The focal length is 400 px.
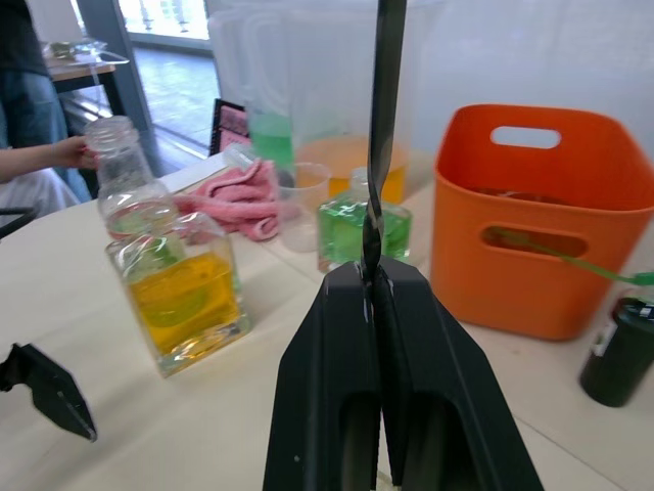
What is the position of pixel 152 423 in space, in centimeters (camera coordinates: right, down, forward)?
(-13.8, 14.2, 31.0)

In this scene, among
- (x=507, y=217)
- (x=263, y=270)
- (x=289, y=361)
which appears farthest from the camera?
(x=263, y=270)

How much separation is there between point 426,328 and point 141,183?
34.0cm

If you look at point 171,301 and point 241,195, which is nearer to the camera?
point 171,301

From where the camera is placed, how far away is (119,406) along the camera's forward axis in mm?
323

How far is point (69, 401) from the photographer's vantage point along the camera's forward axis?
21.7 centimetres

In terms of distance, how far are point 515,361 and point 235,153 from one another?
1.720ft

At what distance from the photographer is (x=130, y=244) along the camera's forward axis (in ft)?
1.001

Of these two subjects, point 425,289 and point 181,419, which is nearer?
point 425,289

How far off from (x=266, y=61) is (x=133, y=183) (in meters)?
0.283

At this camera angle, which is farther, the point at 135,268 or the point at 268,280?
the point at 268,280

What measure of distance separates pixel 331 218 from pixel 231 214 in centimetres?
16.3

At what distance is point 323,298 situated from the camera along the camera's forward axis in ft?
0.238

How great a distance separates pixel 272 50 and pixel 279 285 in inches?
12.17

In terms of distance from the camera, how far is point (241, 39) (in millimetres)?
548

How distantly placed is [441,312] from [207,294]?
0.974ft

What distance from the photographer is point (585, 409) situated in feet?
1.003

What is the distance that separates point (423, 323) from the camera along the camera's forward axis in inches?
2.64

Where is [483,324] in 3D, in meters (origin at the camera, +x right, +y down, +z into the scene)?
(0.147, 0.077, 0.375)

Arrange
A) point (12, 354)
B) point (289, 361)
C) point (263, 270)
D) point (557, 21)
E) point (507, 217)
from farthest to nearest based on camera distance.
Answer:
1. point (557, 21)
2. point (263, 270)
3. point (507, 217)
4. point (12, 354)
5. point (289, 361)

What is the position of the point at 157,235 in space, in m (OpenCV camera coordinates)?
(-0.133, -0.005, 0.312)

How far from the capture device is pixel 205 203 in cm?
52.7

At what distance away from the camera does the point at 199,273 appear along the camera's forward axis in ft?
1.079
